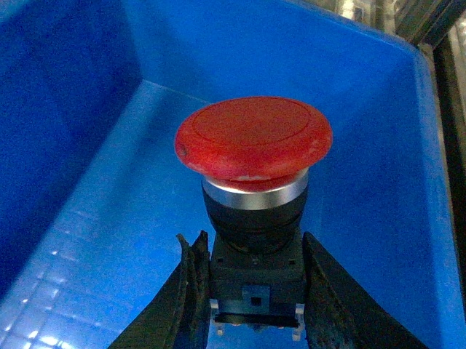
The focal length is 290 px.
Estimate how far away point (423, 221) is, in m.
0.188
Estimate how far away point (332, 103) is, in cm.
33.3
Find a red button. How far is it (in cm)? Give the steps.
Location: (253, 139)
Opposite edges: (175, 141), (331, 141)
Size in pixels = 331 - 175 = 156 px
Physical size ~ 3.9 cm
Depth = focal length * physical size / size in pixels = 290 * 3.9 / 156 = 7.2 cm
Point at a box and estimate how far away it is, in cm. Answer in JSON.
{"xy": [378, 109], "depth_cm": 29.9}
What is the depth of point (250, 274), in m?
0.081
